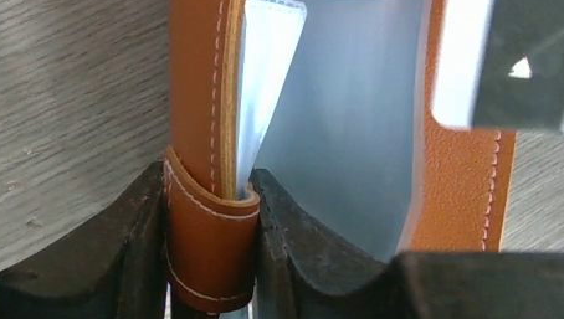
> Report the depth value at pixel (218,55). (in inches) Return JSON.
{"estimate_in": 4}
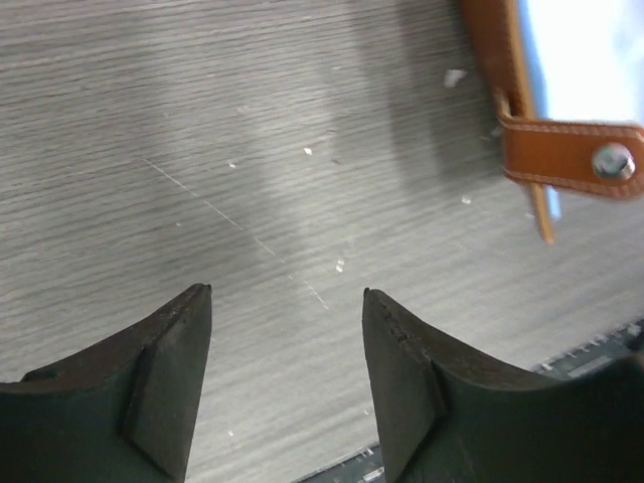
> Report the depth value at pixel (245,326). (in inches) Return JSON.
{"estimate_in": 8}
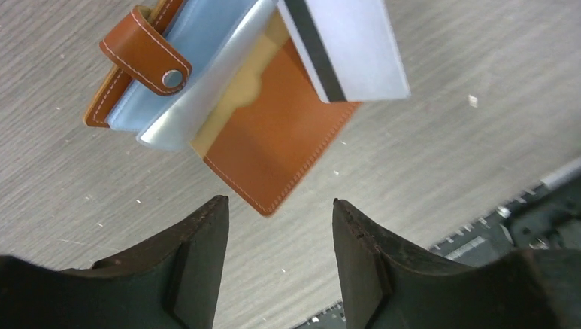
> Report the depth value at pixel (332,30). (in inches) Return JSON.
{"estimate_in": 6}
